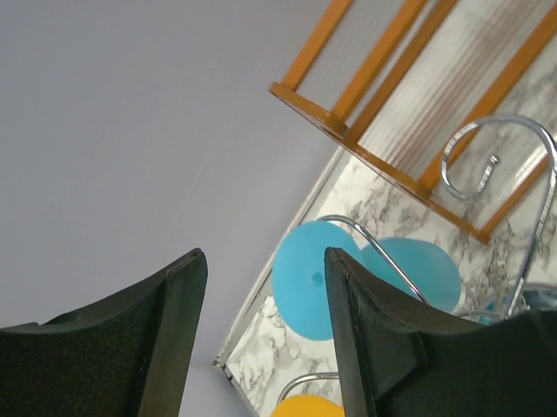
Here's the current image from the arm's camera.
> Depth check: which is nearer the camera, the spot at pixel (x=503, y=337) or the spot at pixel (x=108, y=132)?
A. the spot at pixel (x=503, y=337) B. the spot at pixel (x=108, y=132)
A. the spot at pixel (x=503, y=337)
> The spot at pixel (x=278, y=322) is how far from the camera?
A. 32.5cm B. 16.2cm C. 65.4cm D. 8.0cm
C. 65.4cm
> Which of these two is further from the camera: the spot at pixel (x=293, y=238), the spot at pixel (x=350, y=160)?
A. the spot at pixel (x=293, y=238) B. the spot at pixel (x=350, y=160)
B. the spot at pixel (x=350, y=160)
> Please tell me whether the spot at pixel (x=197, y=115) or the spot at pixel (x=36, y=194) is farther from the camera.
A. the spot at pixel (x=197, y=115) B. the spot at pixel (x=36, y=194)
A. the spot at pixel (x=197, y=115)
> Now find how far the spot at pixel (x=293, y=238) is from the spot at pixel (x=278, y=322).
A. 81.1cm B. 46.2cm
B. 46.2cm
